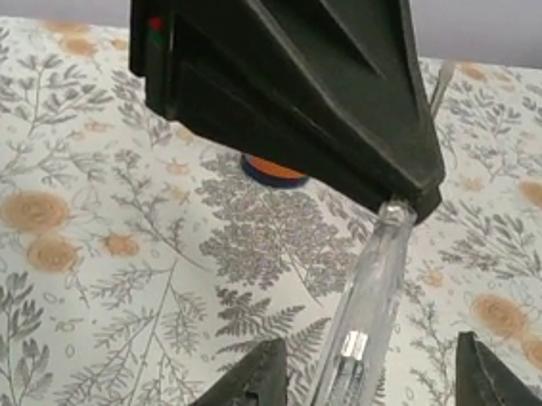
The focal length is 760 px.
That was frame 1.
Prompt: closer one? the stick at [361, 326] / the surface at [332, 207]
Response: Closer: the stick at [361, 326]

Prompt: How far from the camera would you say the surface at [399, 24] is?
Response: The camera is 20.1 centimetres from the surface at [399, 24].

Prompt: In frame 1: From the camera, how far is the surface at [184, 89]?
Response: Approximately 21.3 centimetres.

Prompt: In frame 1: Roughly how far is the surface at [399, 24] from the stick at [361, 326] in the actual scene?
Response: The distance is about 9.6 centimetres.

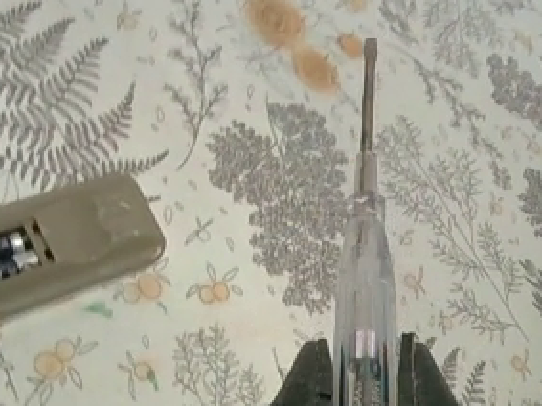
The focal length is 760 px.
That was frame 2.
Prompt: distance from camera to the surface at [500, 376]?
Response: Around 44.2 centimetres.

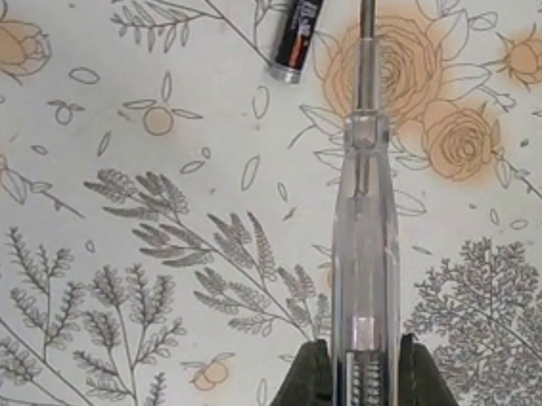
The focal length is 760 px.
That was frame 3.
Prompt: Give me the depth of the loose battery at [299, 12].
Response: It's about 23.7 centimetres away.

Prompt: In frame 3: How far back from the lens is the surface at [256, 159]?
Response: 26.1 centimetres.

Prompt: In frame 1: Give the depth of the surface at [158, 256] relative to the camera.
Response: Approximately 46.7 centimetres.

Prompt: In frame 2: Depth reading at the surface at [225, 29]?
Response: Maybe 46.9 centimetres.

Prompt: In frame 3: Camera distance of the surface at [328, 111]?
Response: It's roughly 26.0 centimetres from the lens.

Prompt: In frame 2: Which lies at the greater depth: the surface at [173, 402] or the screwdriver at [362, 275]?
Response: the surface at [173, 402]

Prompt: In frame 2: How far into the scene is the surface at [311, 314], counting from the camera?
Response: Approximately 41.1 centimetres.

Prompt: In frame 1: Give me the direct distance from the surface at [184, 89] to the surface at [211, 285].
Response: Around 25.4 centimetres.

